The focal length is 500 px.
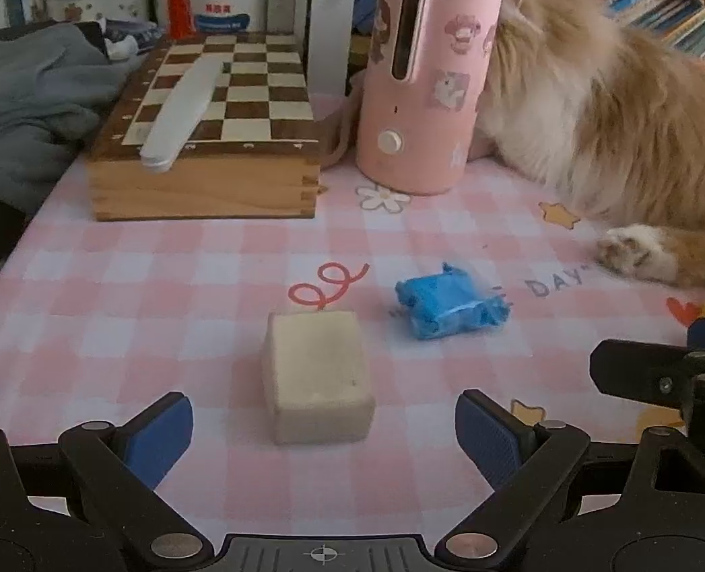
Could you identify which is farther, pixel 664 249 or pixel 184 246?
pixel 664 249

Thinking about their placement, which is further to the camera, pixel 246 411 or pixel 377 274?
pixel 377 274

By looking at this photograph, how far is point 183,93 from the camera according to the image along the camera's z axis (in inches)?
12.38

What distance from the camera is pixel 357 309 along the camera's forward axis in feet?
0.87

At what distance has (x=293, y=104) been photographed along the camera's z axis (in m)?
0.34

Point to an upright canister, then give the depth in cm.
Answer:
[425,76], 29.3 cm

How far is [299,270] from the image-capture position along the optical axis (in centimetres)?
28.1

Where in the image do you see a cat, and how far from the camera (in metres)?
(627, 130), 0.354 metres

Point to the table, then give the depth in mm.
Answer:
(203, 284), 263 mm

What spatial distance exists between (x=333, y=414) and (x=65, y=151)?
0.957ft

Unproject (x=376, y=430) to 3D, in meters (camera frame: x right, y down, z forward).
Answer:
(0.011, 0.063, 0.213)

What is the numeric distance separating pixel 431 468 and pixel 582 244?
0.22 metres

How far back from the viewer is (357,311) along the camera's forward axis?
264mm

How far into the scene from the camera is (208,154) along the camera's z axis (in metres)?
0.28

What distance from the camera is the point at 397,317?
0.865ft

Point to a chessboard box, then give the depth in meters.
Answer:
(217, 130), 0.298 meters

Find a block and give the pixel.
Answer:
(318, 375)

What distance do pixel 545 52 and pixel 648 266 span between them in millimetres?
186

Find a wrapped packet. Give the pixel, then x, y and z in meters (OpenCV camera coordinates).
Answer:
(449, 308), at (0.048, 0.011, 0.244)

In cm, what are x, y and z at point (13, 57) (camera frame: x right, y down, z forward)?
(-27.6, -18.7, 31.2)

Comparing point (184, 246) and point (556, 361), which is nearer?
point (556, 361)

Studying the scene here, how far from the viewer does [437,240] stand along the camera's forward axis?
0.32m

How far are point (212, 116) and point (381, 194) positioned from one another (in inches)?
5.03
